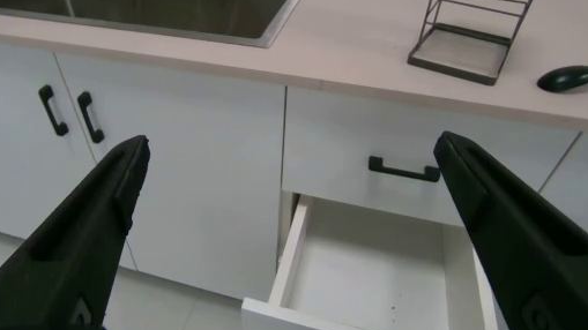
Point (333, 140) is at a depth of 582 mm.
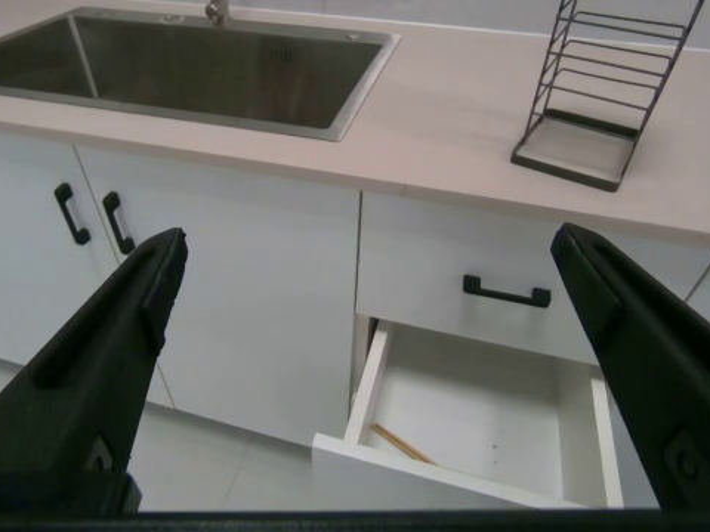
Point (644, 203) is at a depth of 517 mm.
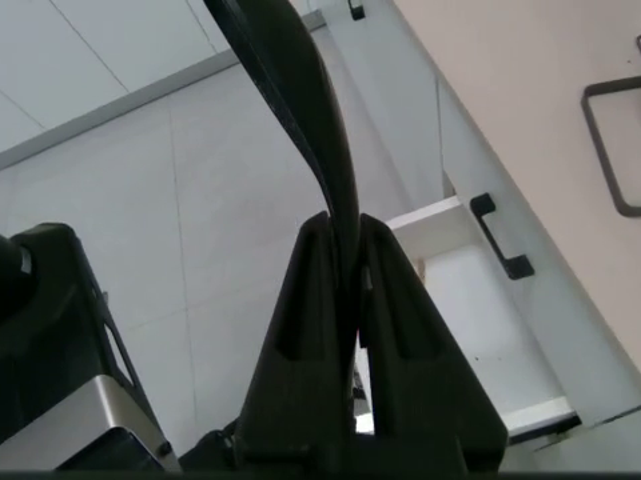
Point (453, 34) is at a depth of 433 mm.
